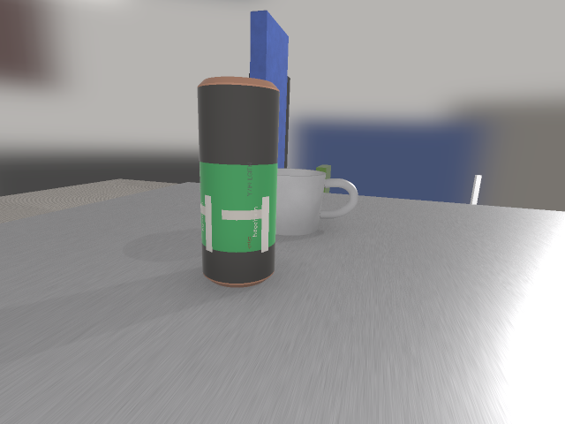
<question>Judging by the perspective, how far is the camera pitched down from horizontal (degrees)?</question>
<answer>13 deg</answer>
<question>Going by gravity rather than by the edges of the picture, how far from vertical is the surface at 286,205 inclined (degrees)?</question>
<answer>5 deg</answer>
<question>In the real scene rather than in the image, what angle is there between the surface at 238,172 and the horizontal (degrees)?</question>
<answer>90 deg</answer>
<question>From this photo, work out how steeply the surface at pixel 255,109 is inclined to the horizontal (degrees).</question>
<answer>90 deg</answer>
